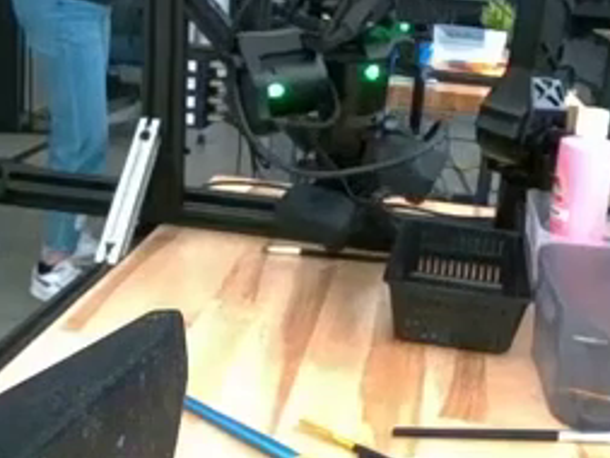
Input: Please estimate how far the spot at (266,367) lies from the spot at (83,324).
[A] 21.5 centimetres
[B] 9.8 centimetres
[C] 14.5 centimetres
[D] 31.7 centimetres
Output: C
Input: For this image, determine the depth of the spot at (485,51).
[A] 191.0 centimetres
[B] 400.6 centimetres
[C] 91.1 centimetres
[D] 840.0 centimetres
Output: A
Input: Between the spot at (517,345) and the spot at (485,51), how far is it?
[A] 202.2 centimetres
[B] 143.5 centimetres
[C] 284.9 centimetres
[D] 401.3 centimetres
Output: B
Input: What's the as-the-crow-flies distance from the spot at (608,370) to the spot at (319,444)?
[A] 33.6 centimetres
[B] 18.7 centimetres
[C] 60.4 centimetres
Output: B
